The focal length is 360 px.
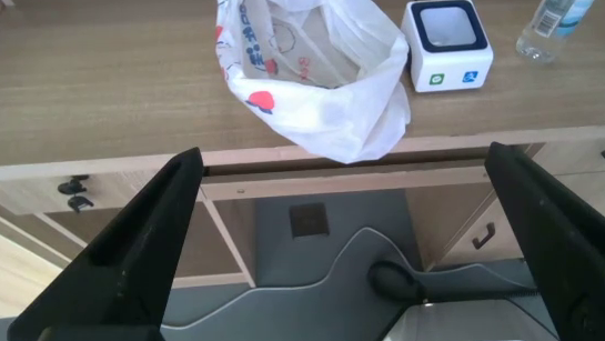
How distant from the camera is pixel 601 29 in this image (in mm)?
571

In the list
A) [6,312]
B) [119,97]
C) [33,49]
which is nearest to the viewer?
[119,97]

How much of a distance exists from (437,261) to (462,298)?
0.576ft

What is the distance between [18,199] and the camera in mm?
526

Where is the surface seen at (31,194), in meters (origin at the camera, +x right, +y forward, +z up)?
(-0.372, 0.511, -0.034)

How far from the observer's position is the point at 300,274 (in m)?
1.07

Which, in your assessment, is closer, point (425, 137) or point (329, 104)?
point (329, 104)

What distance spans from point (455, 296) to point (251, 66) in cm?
90.5

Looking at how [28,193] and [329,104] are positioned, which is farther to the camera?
[28,193]

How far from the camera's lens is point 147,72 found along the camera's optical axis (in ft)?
1.71

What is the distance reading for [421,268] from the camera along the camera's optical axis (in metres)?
1.07

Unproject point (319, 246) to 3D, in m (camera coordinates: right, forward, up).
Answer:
(0.052, 1.113, -0.230)

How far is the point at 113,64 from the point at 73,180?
174mm

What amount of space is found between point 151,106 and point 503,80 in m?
0.48

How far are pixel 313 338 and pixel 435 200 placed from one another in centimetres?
48.6

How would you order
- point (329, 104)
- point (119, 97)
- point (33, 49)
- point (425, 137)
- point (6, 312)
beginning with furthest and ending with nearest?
1. point (6, 312)
2. point (33, 49)
3. point (119, 97)
4. point (425, 137)
5. point (329, 104)

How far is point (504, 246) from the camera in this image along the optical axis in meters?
0.90

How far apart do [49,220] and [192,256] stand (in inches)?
16.25

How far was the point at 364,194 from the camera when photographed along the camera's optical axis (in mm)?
1216

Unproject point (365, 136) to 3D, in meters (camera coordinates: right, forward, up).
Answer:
(0.069, 0.398, 0.036)

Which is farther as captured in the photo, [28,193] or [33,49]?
[33,49]

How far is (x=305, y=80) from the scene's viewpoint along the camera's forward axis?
506 mm

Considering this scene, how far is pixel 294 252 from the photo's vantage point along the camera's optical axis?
43.45 inches
